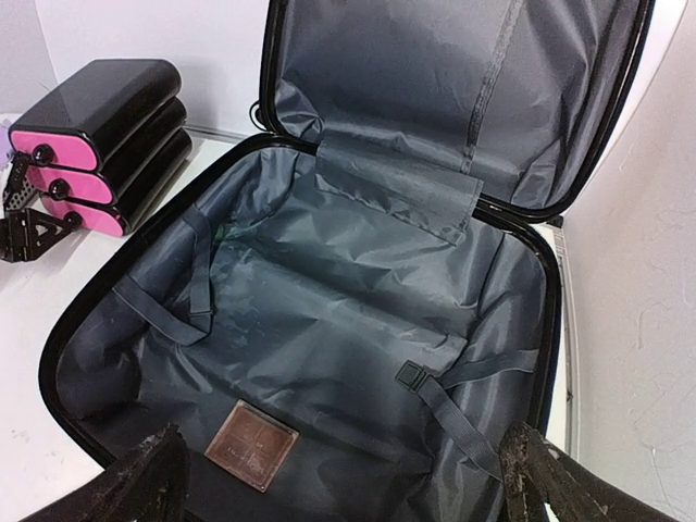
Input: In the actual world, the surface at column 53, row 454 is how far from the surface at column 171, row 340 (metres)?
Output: The distance is about 0.201 metres.
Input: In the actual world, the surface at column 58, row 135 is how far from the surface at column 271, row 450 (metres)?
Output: The distance is about 0.422 metres.
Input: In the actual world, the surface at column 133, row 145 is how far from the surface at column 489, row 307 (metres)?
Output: The distance is about 0.502 metres.
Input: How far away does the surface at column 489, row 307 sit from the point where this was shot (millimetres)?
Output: Estimated at 420 millimetres.
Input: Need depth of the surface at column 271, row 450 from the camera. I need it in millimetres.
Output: The camera is 315 millimetres from the surface at column 271, row 450.
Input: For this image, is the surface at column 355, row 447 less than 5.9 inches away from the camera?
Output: No
